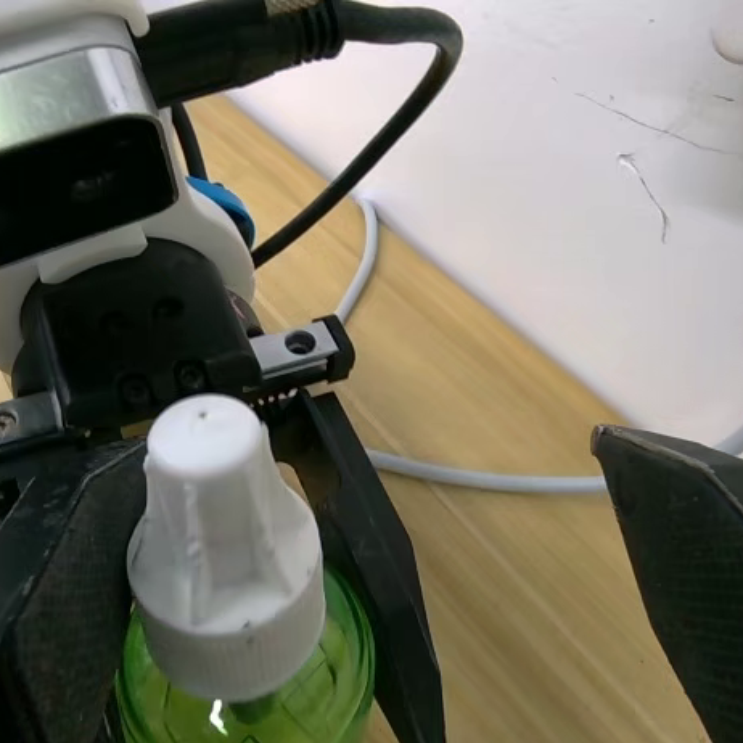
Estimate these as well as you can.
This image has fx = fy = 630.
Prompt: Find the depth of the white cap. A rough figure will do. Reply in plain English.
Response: Its depth is about 7 centimetres.

